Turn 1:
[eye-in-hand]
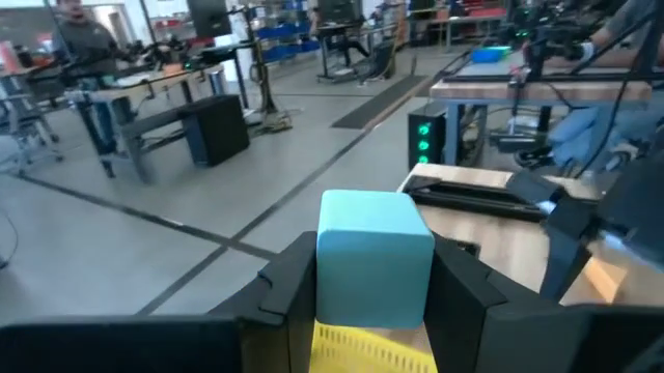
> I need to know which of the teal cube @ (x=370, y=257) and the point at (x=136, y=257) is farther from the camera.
the point at (x=136, y=257)
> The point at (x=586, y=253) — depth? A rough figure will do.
0.3 m
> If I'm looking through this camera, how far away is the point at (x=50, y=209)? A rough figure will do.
2.9 m
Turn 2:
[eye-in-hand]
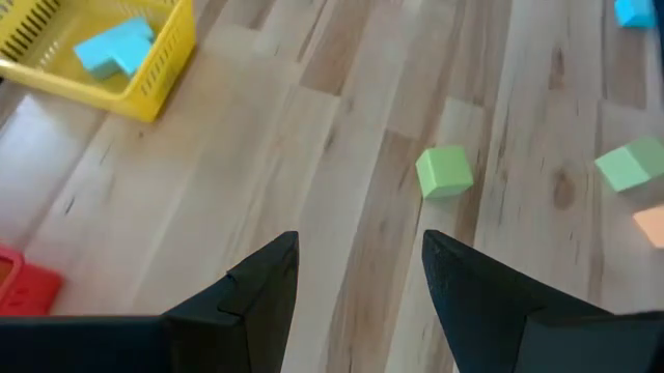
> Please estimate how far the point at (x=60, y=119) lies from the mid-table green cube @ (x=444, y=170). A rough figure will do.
0.3 m
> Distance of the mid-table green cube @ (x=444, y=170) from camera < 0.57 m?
yes
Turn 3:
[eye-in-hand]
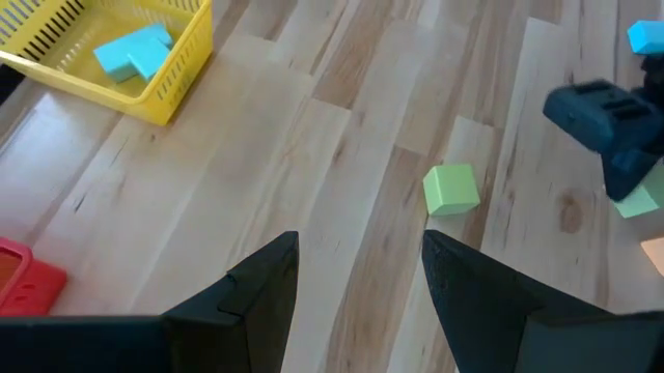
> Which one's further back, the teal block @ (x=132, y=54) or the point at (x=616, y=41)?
the point at (x=616, y=41)
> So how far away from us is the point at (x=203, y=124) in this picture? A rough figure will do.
0.3 m
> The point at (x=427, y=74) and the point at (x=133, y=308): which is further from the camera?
the point at (x=427, y=74)
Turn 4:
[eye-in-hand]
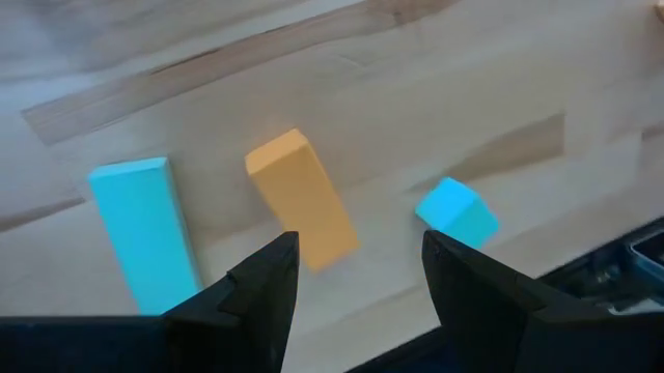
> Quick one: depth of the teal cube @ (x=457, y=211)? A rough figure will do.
0.2 m
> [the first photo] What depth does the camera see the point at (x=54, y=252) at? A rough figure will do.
2.3 m
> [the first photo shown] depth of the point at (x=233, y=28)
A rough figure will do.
4.5 m
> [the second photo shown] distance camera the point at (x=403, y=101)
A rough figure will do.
0.3 m
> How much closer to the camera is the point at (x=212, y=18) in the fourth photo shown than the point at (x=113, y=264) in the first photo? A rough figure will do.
1.9 m
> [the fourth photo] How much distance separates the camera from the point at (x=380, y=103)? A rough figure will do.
0.2 m
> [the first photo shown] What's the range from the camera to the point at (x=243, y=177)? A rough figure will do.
3.0 m
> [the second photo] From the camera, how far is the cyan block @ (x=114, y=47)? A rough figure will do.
0.3 m
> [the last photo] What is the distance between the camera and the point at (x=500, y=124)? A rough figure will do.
0.2 m
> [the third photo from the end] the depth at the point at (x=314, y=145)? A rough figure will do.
0.3 m
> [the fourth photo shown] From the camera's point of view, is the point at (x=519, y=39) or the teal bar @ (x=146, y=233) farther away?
the point at (x=519, y=39)
